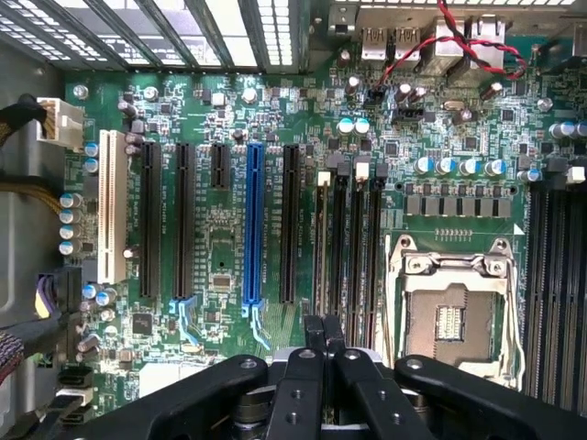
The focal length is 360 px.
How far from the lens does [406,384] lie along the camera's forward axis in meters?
0.10

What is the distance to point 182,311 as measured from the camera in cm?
20.0

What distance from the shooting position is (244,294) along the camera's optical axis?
0.21 m

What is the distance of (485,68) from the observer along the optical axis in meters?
0.17

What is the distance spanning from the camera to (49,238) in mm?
208

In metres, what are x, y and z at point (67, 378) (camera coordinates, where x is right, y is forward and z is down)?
(-0.134, 0.211, 0.091)

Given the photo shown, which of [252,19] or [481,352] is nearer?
[252,19]

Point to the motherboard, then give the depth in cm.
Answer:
(221,266), 21.3 cm

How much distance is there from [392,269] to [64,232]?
0.19 metres

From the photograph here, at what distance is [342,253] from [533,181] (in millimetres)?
116

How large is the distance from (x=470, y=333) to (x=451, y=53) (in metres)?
0.15

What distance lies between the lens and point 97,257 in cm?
19.9

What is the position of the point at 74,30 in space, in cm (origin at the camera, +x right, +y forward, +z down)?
(-10.1, 16.6, -9.0)

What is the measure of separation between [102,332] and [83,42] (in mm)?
161

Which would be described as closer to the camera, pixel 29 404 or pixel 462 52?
pixel 462 52

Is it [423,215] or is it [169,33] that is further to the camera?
[423,215]

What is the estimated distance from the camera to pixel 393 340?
0.688ft

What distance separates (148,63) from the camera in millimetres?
202
